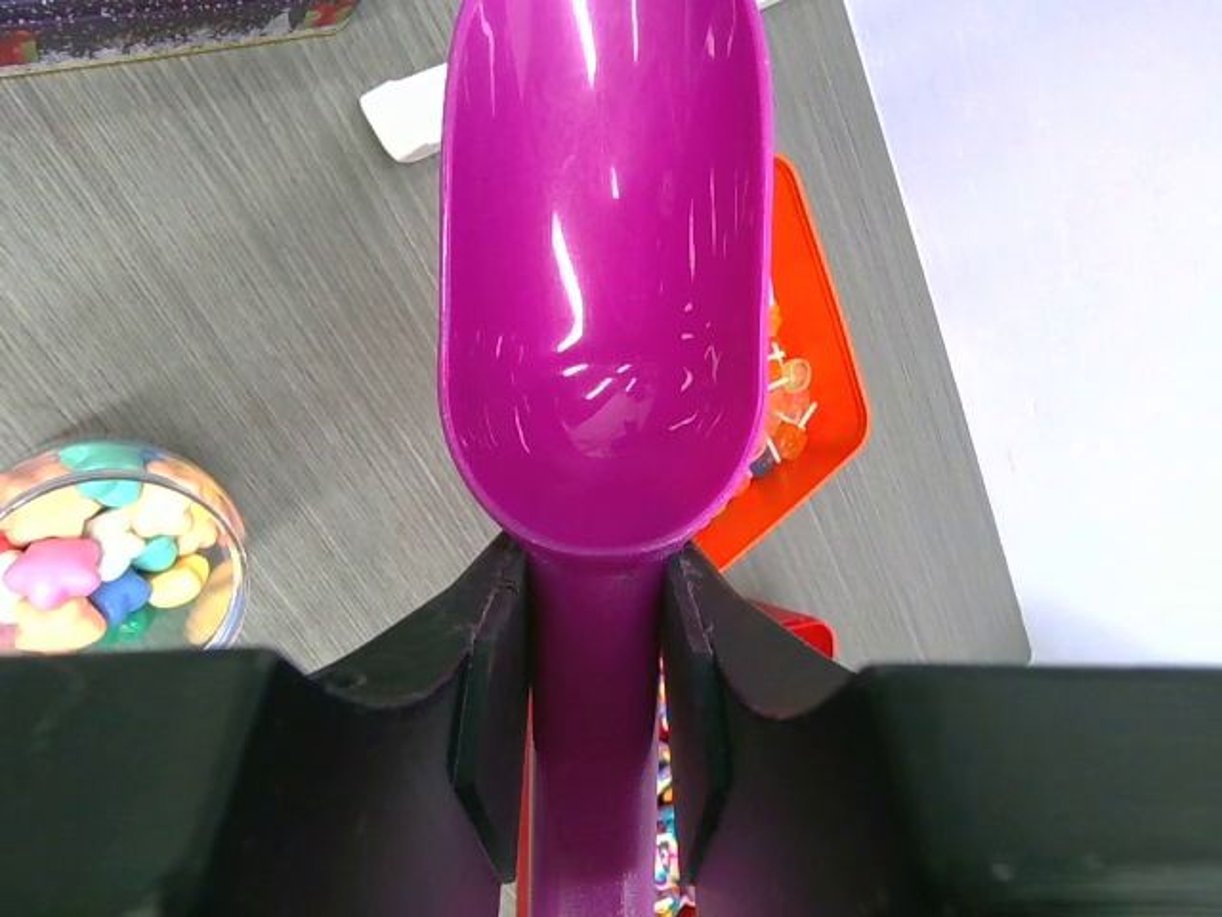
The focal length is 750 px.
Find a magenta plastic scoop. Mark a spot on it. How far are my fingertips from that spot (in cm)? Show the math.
Where the fingertips would meet: pixel (599, 548), depth ≈ 14.9 cm
Magenta plastic scoop: pixel (608, 128), depth ≈ 12.9 cm
Ahead = object depth - fingertip depth = 12.9 - 14.9 = -2.0 cm
Right of the fingertips ≈ 0.2 cm
Down from the fingertips ≈ -7.5 cm
Distance = √(ahead² + right² + down²) = √((-2.0)² + 0.2² + (-7.5)²) = 7.8 cm
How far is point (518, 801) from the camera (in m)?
0.105
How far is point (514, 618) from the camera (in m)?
0.102
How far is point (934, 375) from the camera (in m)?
0.595
